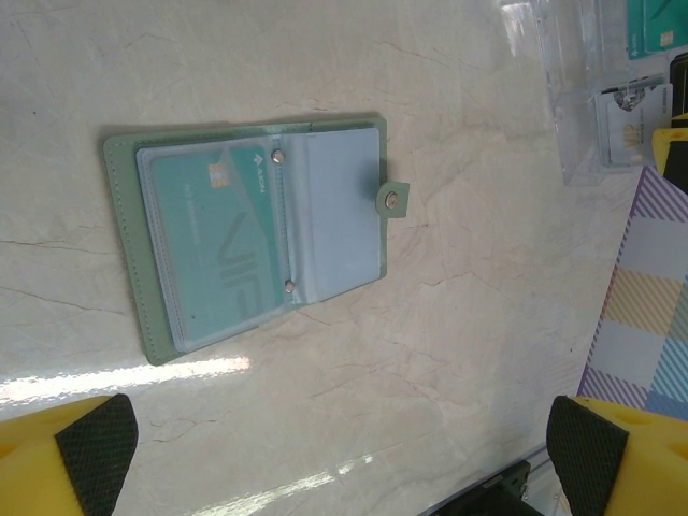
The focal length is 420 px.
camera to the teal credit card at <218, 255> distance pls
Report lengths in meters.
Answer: 0.200 meters
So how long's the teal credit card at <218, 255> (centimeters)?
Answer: 9.3 centimeters
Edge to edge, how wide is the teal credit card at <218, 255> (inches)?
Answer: 2.3 inches
